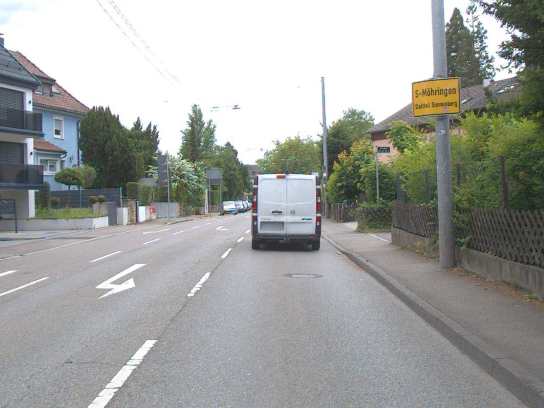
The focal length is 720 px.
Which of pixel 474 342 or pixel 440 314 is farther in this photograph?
pixel 440 314

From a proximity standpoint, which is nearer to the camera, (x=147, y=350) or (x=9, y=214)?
(x=147, y=350)

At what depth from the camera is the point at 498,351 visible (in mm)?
6291

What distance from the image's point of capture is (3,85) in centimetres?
3684

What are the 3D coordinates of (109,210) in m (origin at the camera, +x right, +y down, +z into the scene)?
(-8.78, 0.35, 39.01)

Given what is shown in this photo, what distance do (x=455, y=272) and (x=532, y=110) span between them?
9.56ft

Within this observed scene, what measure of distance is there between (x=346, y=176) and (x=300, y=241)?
73.6ft

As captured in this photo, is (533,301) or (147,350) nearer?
(147,350)

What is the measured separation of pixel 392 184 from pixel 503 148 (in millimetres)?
15101

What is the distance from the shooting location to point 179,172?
2675 inches

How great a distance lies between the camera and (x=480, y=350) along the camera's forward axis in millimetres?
6526

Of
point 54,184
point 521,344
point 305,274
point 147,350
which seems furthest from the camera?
point 54,184

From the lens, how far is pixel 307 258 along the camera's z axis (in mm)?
16283

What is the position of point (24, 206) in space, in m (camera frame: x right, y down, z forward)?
(-13.37, 0.14, 39.03)

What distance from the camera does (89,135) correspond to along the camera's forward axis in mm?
47957

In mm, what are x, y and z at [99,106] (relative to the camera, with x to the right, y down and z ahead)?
(-11769, -6336, 48934)

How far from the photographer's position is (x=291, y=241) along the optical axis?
18000 millimetres

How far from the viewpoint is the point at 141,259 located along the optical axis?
16.1 meters

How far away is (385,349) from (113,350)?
256 cm

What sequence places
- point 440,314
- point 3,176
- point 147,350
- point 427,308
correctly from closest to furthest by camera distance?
point 147,350
point 440,314
point 427,308
point 3,176

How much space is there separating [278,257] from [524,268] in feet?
26.0

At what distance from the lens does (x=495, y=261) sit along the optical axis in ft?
34.4

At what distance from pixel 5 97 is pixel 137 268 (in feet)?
86.9
